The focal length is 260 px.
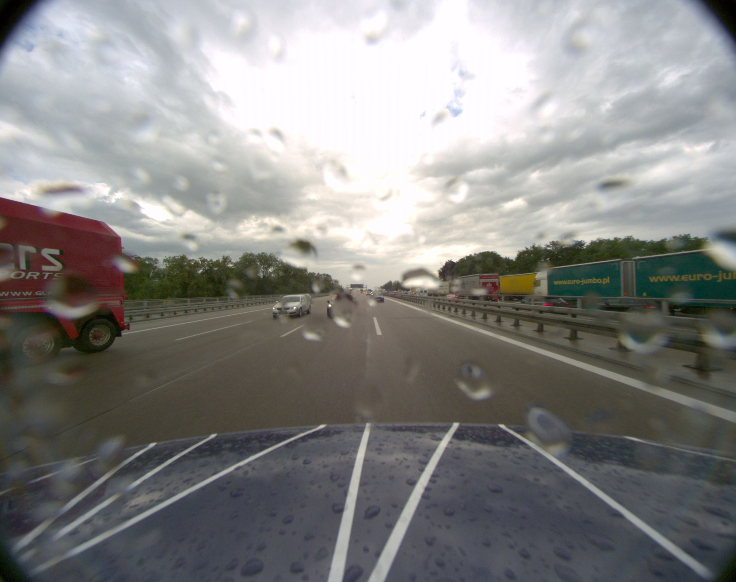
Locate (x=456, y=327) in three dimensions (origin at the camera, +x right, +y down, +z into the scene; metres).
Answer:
(3.68, 1.42, 10.95)

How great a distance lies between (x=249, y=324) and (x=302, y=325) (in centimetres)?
366

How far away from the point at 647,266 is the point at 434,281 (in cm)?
4111

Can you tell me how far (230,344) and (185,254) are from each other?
7237cm

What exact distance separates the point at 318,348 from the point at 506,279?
41.8m

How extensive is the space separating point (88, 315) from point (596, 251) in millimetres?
81219

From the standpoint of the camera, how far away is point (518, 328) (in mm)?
9553

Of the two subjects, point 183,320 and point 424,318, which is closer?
point 424,318

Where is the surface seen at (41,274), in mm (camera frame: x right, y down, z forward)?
(-7929, -455, 6242)

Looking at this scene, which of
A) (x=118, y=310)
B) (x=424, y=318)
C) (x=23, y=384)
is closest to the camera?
(x=23, y=384)

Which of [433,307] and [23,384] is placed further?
[433,307]

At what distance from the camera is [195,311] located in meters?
24.0

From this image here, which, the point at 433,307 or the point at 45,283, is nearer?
the point at 45,283

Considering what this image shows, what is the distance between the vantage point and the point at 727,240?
4518 centimetres

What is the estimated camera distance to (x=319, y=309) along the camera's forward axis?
25397 mm

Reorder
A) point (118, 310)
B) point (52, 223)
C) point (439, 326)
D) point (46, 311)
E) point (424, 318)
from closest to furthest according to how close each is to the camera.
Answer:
point (46, 311) → point (52, 223) → point (118, 310) → point (439, 326) → point (424, 318)

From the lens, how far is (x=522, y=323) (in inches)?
339

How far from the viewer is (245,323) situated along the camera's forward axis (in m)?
14.9

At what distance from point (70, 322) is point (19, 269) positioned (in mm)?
1641

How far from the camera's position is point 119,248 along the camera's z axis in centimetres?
830

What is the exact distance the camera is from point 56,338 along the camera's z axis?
6.54 m

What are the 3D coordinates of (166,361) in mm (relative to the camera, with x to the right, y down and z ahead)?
(-5225, 1745, 6663)

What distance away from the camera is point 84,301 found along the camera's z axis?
23.6ft
